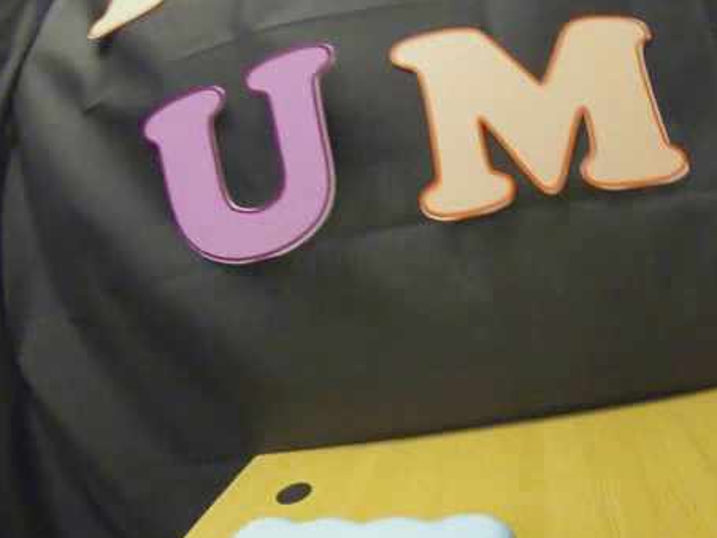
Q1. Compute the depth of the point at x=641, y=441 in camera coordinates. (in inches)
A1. Roughly 18.0 in.

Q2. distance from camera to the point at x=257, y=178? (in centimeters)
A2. Roughly 66.3 cm from the viewpoint.

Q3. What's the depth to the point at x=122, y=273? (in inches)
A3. The point at x=122, y=273 sits about 29.7 in away.

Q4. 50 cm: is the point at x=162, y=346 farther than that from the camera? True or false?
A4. true

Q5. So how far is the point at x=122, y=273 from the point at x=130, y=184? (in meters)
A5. About 0.151 m apart.

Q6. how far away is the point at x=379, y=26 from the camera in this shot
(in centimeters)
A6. About 58.7 cm.

